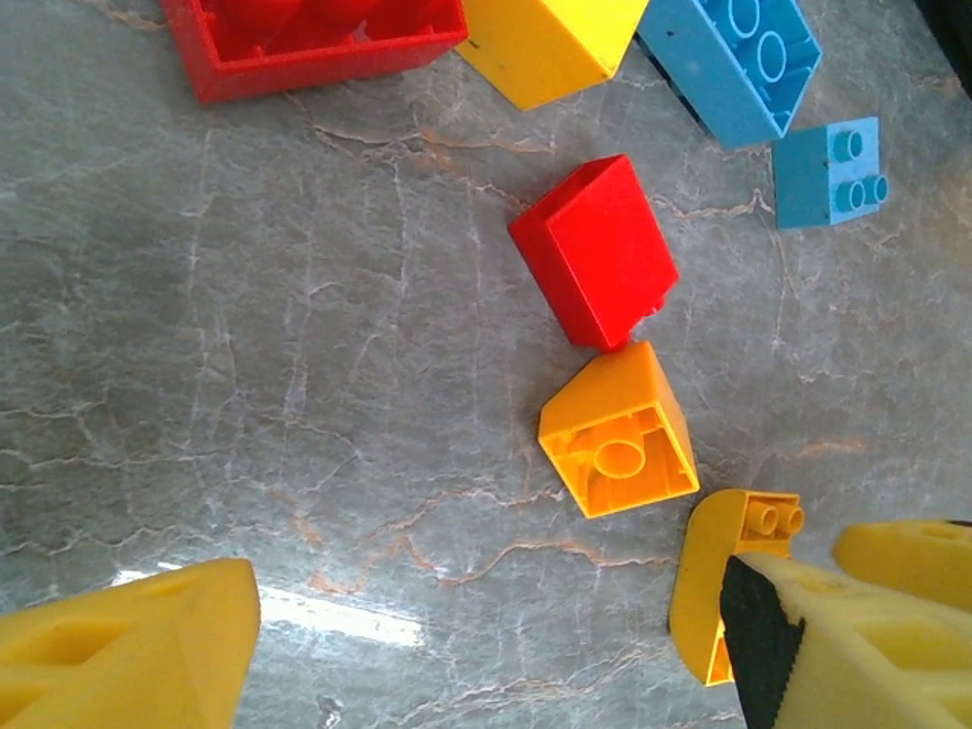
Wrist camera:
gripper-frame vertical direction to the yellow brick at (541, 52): Up.
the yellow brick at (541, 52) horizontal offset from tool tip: 1.1 centimetres right.
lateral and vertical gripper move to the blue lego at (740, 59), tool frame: 6.9 centimetres right, 7.7 centimetres up.
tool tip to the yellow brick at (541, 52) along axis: 7.0 centimetres.
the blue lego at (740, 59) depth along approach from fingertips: 11.5 centimetres.
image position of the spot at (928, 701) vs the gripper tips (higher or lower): Lower.
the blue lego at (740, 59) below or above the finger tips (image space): Above.
